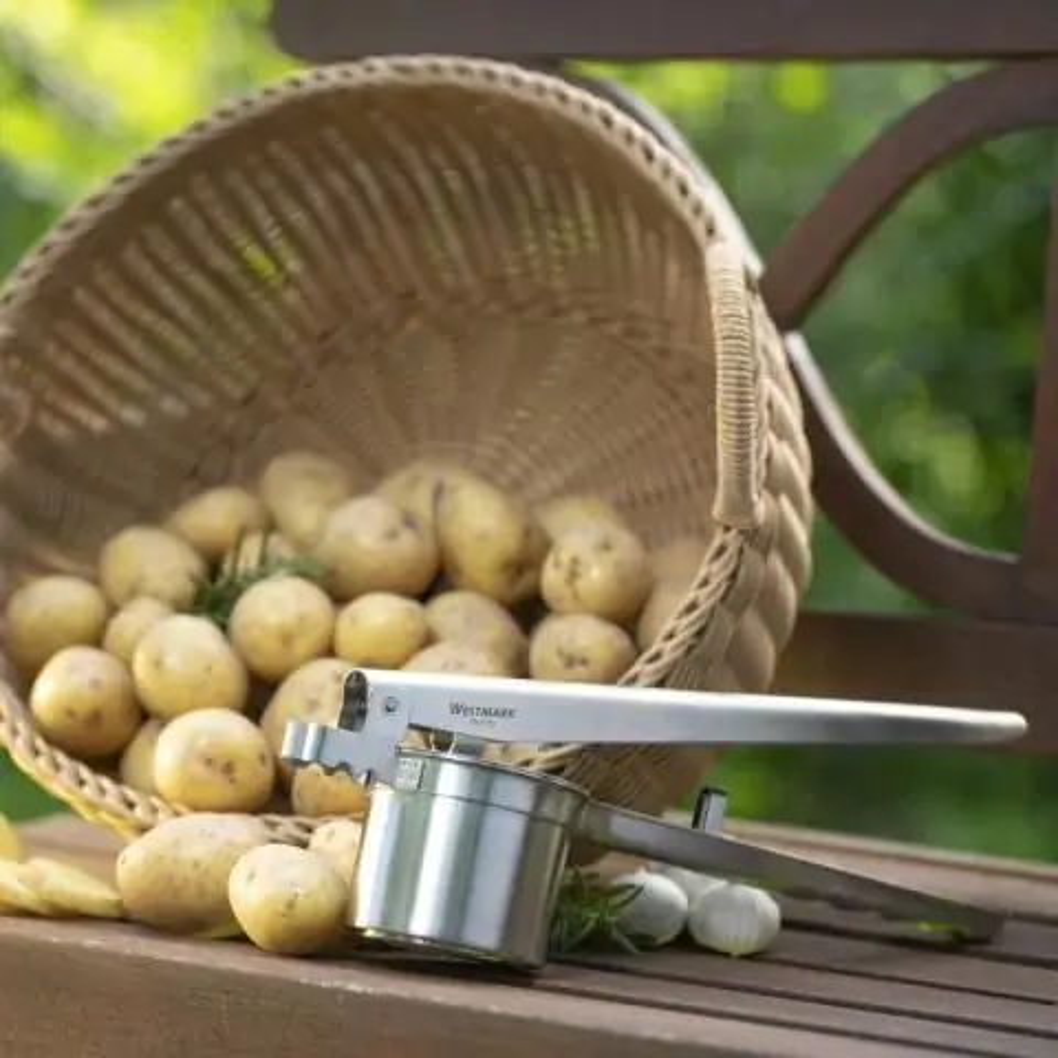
I'm curious how wide the white garlic clove at (735, 920) is. Use a full sentence. Width-wise, the white garlic clove at (735, 920) comes in at 4 cm.
the potato ricer at (527, 823) how wide
Use a full sentence. The real-world width of the potato ricer at (527, 823) is close to 11 cm.
Let's figure out how wide the yellow potato at (186, 871) is. Use a full sentence. The yellow potato at (186, 871) has a width of 5 cm.
Work out how long the ricer handle at (660, 710) is. Use a full sentence. The true length of the ricer handle at (660, 710), not its pixel size, is 25 cm.
Guess the length of the potato ricer at (527, 823). Use a full sentence. The physical length of the potato ricer at (527, 823) comes to roughly 29 cm.
